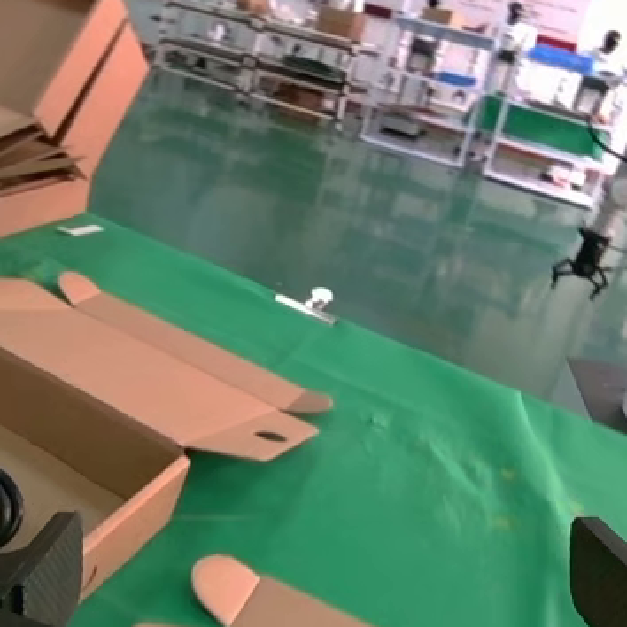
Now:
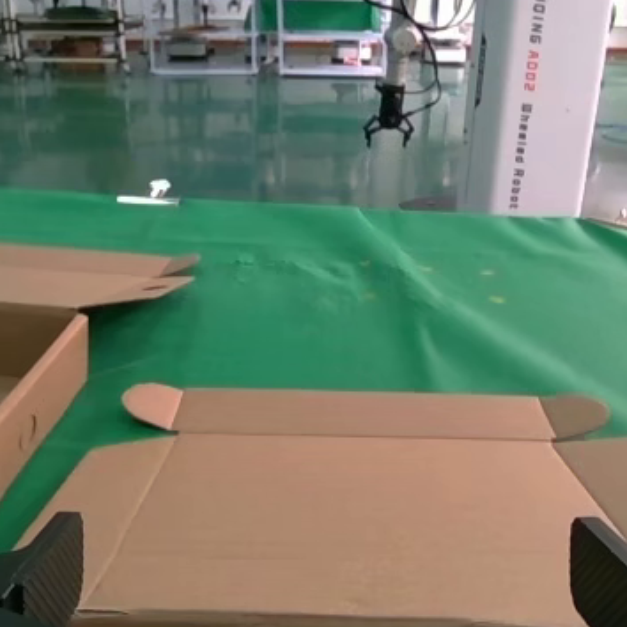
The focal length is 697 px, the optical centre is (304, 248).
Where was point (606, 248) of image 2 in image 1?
out of view
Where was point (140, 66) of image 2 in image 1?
[352, 129]
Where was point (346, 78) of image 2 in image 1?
[549, 198]
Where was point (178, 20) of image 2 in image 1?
[401, 96]
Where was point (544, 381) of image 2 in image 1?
out of view
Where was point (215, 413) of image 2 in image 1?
out of view
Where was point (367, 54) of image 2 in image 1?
[580, 179]
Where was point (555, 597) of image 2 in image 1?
out of view
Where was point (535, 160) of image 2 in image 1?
out of view
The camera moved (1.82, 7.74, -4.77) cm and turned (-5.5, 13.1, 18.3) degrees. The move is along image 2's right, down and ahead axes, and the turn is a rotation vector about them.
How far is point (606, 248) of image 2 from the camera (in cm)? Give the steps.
Same point in image 1: out of view, so can't triangulate
Estimated depth ≈ 72.5 cm
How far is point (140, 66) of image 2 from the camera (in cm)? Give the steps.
Same point in image 1: (352, 129)
Lens distortion: small
With the camera's turn undone = (352, 129) rotated by (5.5, -13.1, -18.3) degrees = (141, 73)
Parallax in y = 73 - 66 = 7 px, too small to triangulate
Estimated depth ≈ 578.7 cm
